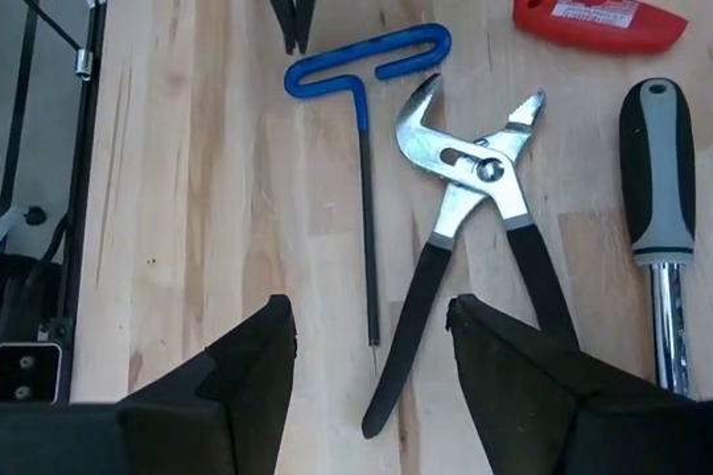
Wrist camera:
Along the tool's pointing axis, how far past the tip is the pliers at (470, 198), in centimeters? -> about 11.5 cm
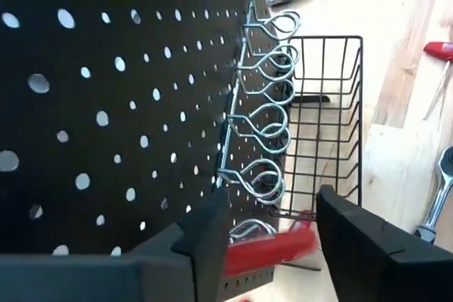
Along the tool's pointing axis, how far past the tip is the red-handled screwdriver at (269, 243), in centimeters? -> about 1.6 cm
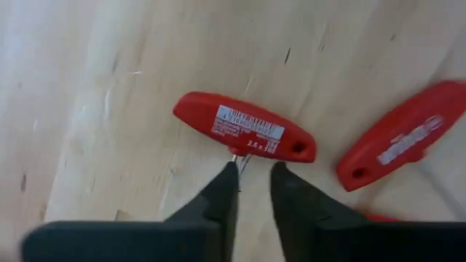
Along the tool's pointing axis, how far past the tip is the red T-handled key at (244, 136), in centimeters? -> about 0.7 cm
